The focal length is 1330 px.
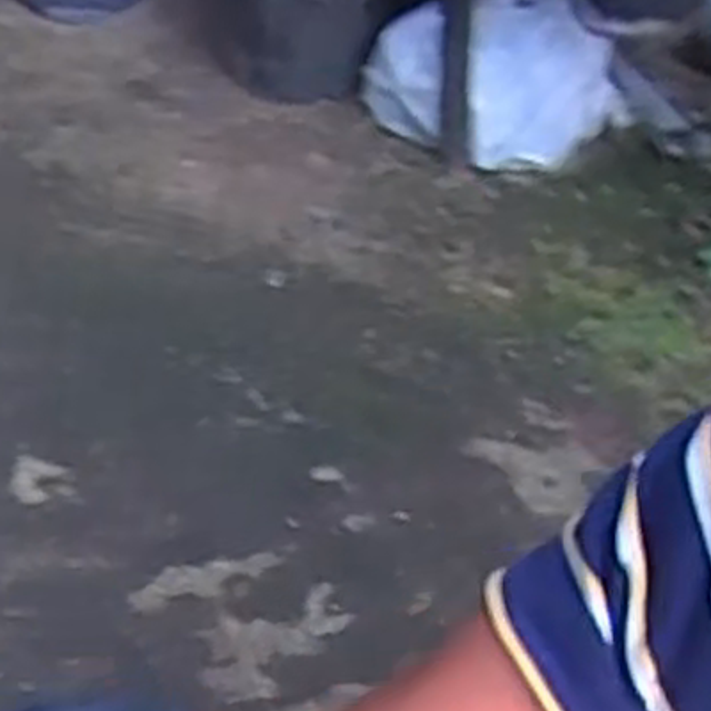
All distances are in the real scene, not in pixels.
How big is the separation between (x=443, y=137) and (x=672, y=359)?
42.9 cm

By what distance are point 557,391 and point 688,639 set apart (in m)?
0.947

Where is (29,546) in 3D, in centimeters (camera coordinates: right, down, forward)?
(-28.9, 16.9, 115.4)

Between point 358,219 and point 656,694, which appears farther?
point 358,219

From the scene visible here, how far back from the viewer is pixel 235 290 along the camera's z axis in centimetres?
141.3

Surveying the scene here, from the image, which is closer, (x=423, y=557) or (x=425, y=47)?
(x=423, y=557)

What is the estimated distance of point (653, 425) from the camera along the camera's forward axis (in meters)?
1.249

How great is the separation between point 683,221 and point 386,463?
1.613ft

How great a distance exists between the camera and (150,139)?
1.595 m

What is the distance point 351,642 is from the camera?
1048mm

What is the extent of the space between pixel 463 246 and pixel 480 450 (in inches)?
12.26

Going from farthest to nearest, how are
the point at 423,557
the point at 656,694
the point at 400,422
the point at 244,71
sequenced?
1. the point at 244,71
2. the point at 400,422
3. the point at 423,557
4. the point at 656,694

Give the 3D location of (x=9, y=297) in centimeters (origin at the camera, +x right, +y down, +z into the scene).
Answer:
(-36.5, -6.1, 139.6)

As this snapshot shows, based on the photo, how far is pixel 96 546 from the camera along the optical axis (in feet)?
3.825

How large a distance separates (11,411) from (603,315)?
594mm

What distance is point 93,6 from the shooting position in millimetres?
1821

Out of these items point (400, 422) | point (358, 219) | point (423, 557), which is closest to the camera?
point (423, 557)

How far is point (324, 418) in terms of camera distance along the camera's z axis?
1248 mm

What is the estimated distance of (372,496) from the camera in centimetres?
117.7

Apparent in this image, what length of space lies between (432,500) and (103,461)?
306 mm

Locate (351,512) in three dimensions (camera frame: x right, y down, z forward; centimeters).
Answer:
(-0.4, 13.8, 115.5)

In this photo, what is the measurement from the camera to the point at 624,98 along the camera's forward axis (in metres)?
1.589
